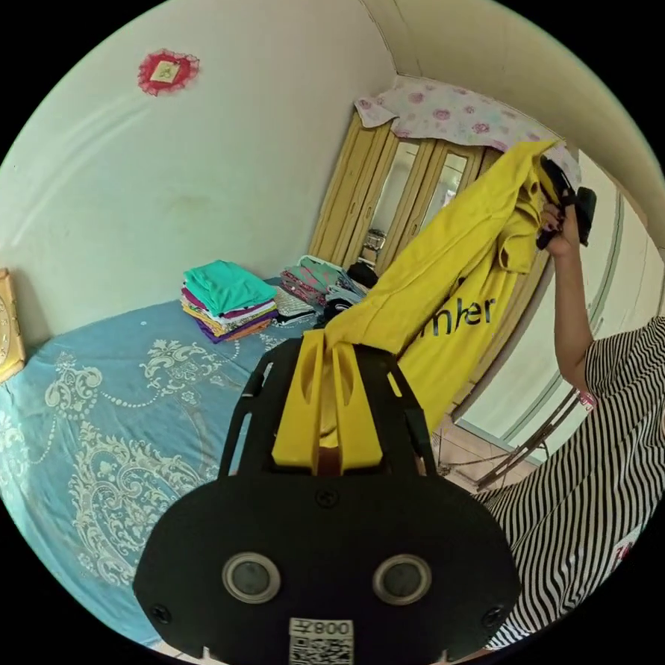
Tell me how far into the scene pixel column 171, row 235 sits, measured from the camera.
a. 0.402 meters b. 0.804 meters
b. 0.804 meters
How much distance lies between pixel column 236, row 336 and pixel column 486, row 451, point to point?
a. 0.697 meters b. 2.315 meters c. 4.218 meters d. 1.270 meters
b. 2.315 meters
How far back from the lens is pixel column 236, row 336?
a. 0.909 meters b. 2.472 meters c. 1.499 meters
a. 0.909 meters
